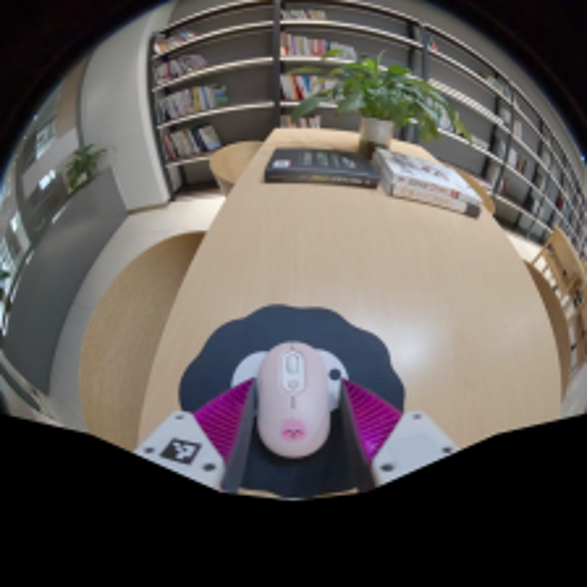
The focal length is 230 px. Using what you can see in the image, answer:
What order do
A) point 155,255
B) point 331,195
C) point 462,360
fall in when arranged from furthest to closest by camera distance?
1. point 331,195
2. point 155,255
3. point 462,360

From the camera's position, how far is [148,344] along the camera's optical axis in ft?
1.160

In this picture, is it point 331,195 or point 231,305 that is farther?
point 331,195

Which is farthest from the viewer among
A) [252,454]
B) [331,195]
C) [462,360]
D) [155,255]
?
[331,195]

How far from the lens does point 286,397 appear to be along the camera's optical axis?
16.4cm

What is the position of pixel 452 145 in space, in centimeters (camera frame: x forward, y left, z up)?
(150.1, -160.7, 149.8)

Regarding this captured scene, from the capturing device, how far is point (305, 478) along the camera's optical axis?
0.146 m

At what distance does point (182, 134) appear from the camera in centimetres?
152.2

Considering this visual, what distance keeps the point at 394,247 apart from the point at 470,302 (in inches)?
5.80

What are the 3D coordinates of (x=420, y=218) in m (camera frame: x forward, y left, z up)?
(0.380, -0.246, 0.144)

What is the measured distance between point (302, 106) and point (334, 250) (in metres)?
0.455

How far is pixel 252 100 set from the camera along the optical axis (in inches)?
55.28

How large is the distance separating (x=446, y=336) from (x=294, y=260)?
0.221m

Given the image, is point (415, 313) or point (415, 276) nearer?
point (415, 313)

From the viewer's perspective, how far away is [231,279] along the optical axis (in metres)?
0.286

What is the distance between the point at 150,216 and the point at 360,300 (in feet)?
7.726

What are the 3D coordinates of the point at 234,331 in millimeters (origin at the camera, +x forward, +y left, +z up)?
(236, 63, -41)

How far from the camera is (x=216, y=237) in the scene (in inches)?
13.39

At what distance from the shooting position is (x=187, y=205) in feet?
6.346

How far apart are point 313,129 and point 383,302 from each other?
36.17 inches

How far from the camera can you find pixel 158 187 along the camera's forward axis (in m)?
1.759

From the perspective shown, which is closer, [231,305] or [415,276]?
[231,305]

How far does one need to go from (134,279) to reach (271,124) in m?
1.990
